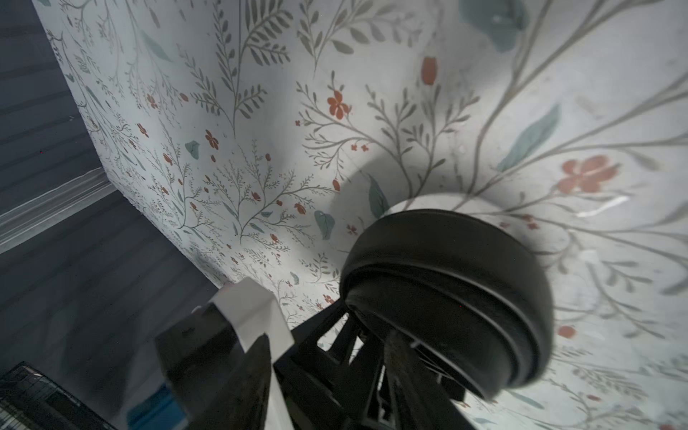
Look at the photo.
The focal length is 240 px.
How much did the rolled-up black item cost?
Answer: Can't tell from the photo.
Which of the belt at (446, 305) and the spot at (67, 33) is the camera farther from?
Answer: Of the belt at (446, 305) and the spot at (67, 33), the more remote from the camera is the spot at (67, 33).
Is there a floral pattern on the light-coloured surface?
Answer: Yes, the light surface has a pattern of flowers and leafy stems.
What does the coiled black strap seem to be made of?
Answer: It seems to be made of leather or a leather-like material.
